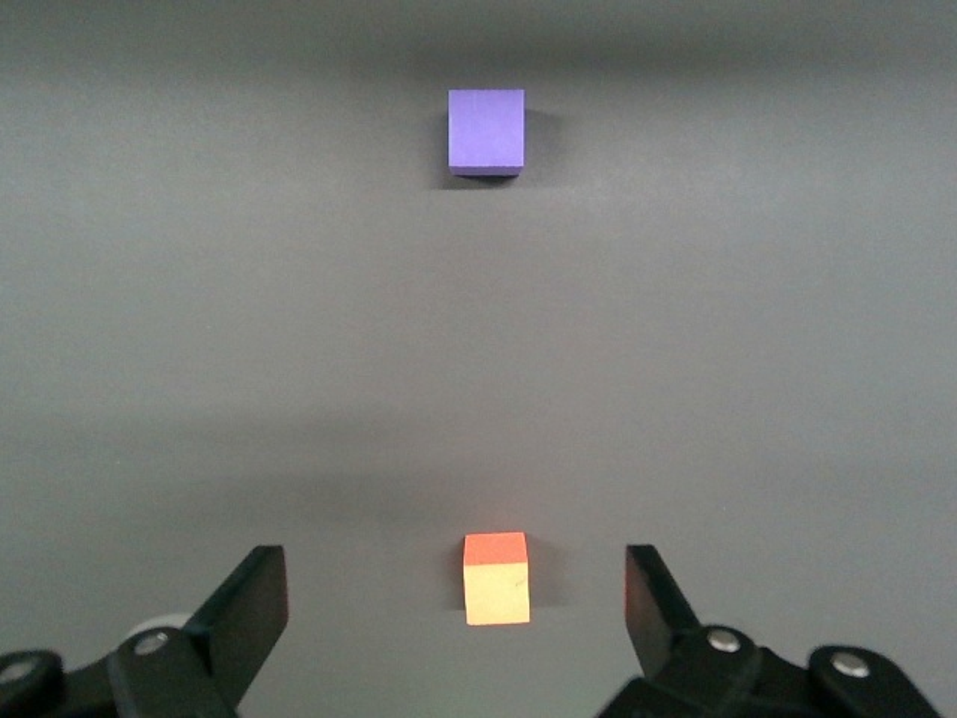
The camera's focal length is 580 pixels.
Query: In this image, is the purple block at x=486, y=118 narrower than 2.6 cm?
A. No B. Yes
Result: A
